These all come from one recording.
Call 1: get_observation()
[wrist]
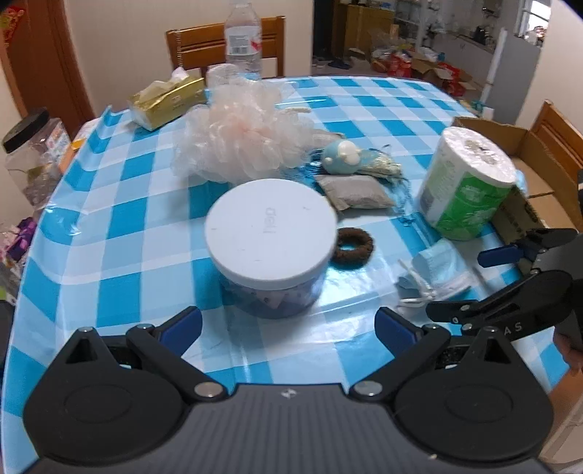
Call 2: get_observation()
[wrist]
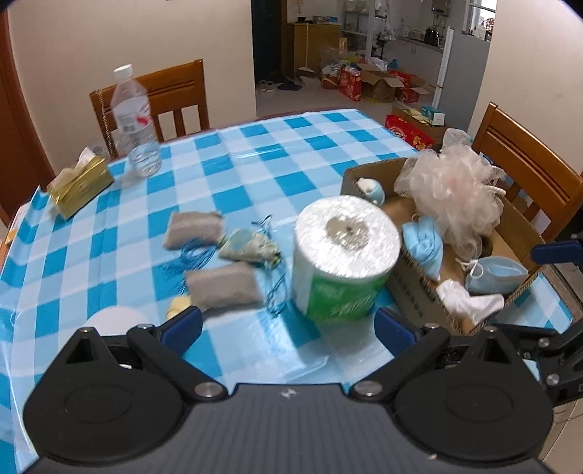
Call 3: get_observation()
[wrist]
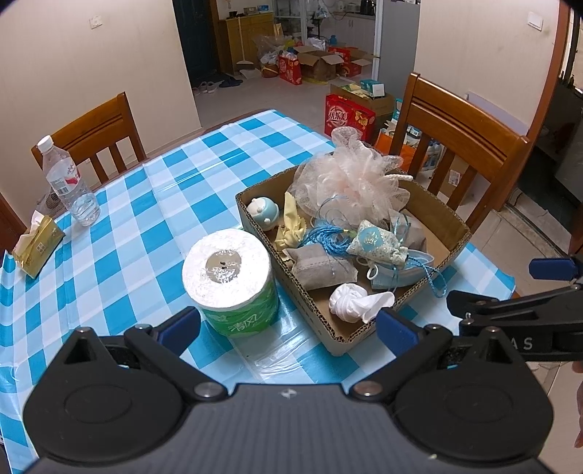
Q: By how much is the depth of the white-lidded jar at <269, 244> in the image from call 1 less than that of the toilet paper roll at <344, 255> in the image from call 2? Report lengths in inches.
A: 1.5 in.
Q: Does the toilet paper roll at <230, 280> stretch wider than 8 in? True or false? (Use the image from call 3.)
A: False.
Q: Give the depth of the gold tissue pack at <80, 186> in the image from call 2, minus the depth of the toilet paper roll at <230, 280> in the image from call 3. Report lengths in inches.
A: 4.9 in.
